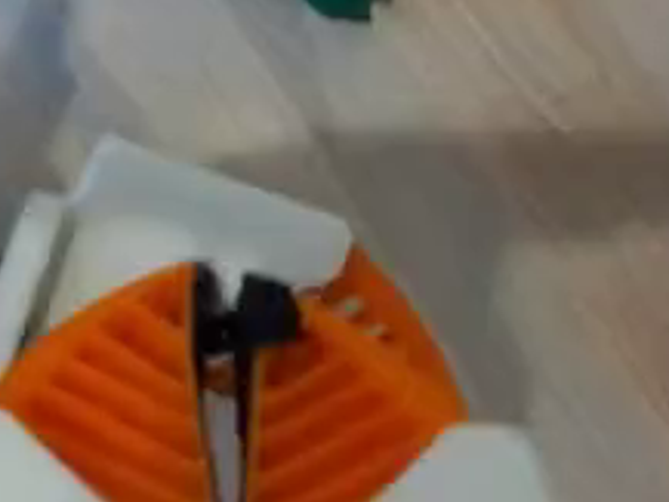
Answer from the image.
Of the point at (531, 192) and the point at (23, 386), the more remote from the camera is the point at (531, 192).
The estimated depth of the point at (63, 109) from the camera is 38.6 centimeters.
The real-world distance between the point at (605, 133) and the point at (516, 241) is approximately 4.6 centimeters.
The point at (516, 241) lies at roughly 39.0 centimeters from the camera.
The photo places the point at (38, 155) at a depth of 38.7 centimeters.
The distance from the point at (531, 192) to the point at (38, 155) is 17.0 centimeters.
